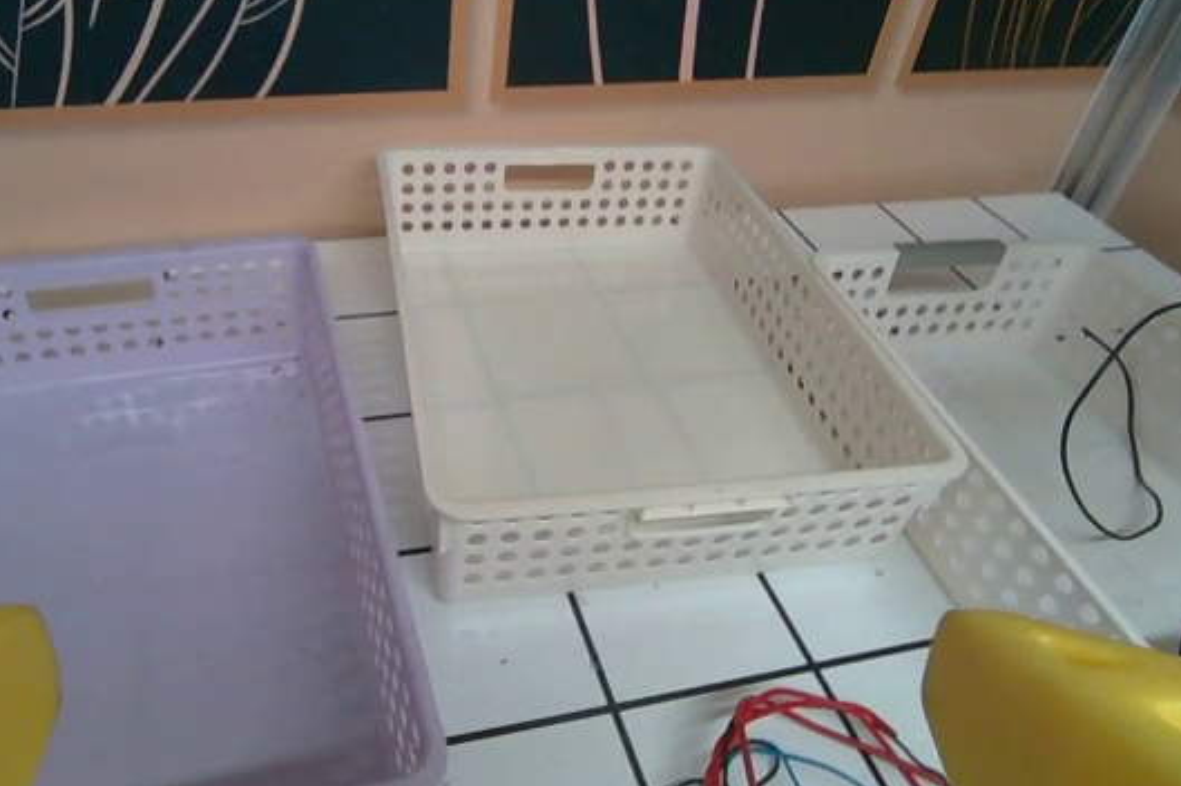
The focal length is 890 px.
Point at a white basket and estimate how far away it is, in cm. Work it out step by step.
Position in the image: (653, 403)
Opposite edges: (409, 378), (864, 331)
Apparent span = sqrt((864 - 409)^2 + (378 - 331)^2) = 457 px
True span: about 26.4 cm
Depth = focal length * true span / apparent span = 890 * 26.4 / 457 = 51.4 cm
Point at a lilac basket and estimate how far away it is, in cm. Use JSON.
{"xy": [112, 443], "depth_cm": 48.5}
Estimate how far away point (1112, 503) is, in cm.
49.9
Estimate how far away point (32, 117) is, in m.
0.569
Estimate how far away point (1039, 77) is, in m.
0.761
